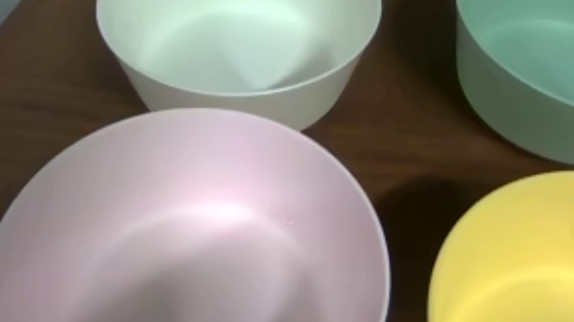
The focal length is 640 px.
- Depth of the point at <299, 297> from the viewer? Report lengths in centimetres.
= 23.6
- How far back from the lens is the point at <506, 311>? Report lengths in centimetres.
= 23.7
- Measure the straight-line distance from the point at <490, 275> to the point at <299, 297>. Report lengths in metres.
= 0.069
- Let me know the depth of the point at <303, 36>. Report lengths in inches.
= 12.6
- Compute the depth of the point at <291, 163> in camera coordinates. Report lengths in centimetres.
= 23.2
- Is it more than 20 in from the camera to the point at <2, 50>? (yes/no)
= no
